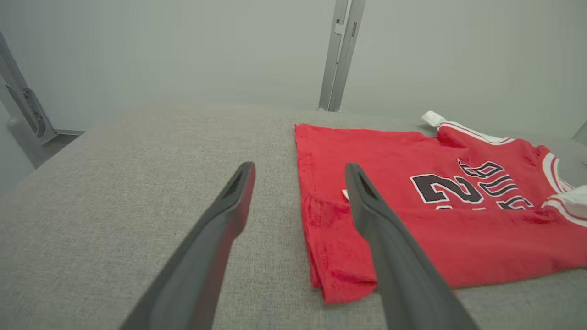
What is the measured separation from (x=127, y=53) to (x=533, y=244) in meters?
0.95

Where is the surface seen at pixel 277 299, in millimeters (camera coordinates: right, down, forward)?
(-12, 109, 170)

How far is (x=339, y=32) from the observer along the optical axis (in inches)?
24.87

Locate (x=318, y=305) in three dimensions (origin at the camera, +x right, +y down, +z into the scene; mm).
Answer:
(19, 113, 169)

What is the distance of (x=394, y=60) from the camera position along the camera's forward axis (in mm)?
671

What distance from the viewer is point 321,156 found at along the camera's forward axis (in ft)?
0.99

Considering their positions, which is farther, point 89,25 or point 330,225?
point 89,25

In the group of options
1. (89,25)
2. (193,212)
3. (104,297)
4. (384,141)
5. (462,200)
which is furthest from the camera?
(89,25)

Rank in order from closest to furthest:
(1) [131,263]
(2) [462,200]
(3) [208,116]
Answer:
1. (1) [131,263]
2. (2) [462,200]
3. (3) [208,116]

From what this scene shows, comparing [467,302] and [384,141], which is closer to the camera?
[467,302]

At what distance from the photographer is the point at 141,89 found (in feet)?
2.39

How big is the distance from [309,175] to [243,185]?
0.599 ft

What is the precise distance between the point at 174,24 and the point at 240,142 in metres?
0.53

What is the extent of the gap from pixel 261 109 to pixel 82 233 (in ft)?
0.99

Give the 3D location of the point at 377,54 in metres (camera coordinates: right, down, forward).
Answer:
(0.251, -0.310, 0.663)

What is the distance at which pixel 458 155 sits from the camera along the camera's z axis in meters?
0.32

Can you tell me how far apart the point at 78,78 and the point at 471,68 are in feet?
4.13

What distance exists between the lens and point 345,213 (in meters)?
0.22

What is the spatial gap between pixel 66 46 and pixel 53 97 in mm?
215

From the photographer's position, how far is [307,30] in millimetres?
629

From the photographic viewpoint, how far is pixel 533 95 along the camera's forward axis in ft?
2.38

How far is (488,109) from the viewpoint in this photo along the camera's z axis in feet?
2.49

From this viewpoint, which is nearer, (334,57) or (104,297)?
(104,297)
